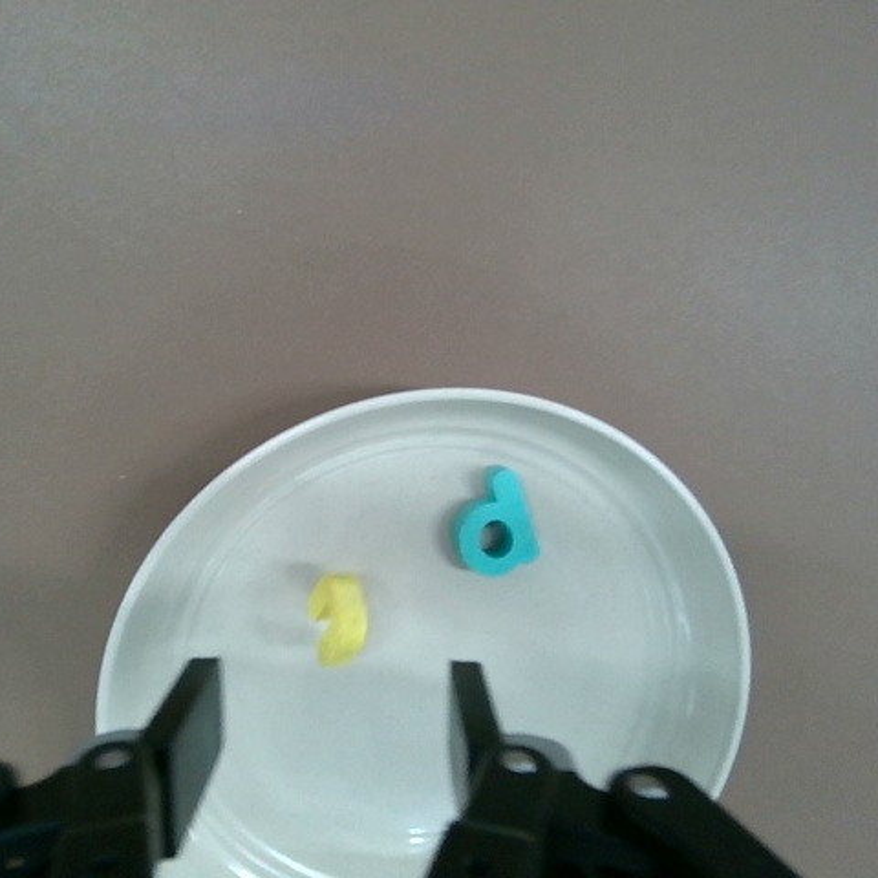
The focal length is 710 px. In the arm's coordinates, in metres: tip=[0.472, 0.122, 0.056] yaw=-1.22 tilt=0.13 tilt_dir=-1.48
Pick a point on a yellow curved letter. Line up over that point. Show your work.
Yellow curved letter: at (339, 621)
Spot straight below the gripper: (327, 614)
Error right in the image ≈ 0.004 m
Error up in the image ≈ -0.001 m
Image right, in the arm's axes = (cos(yaw), sin(yaw)) = (cos(-1.22), sin(-1.22)) = (0.344, -0.939)
Image up, in the arm's axes = (-sin(yaw), cos(yaw)) = (0.939, 0.344)
Move = error right × image right + error up × image up = 0.004 × (0.344, -0.939) + (-0.001) × (0.939, 0.344) = (0.000, -0.004) m
Target = tip + move = (0.472, 0.122) + (0.000, -0.004) = (0.472, 0.118) m
Distance to move = √(0.000² + (-0.004)²) = 0.004 m
Lined up before the move (within 0.02 m)? 0.004 < 0.02, so yes
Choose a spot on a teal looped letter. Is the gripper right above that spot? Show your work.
Teal looped letter: at (494, 527)
Spot straight below the gripper: (327, 614)
Error right in the image ≈ 0.053 m
Error up in the image ≈ 0.024 m
Image right, in the arm's axes = (cos(yaw), sin(yaw)) = (cos(-1.22), sin(-1.22)) = (0.344, -0.939)
Image up, in the arm's axes = (-sin(yaw), cos(yaw)) = (0.939, 0.344)
Move = error right × image right + error up × image up = 0.053 × (0.344, -0.939) + 0.024 × (0.939, 0.344) = (0.041, -0.042) m
Target = tip + move = (0.472, 0.122) + (0.041, -0.042) = (0.513, 0.080) m
Distance to move = √(0.041² + (-0.042)²) = 0.059 m
Lined up (within 0.02 m)? 0.059 ≥ 0.02, so no
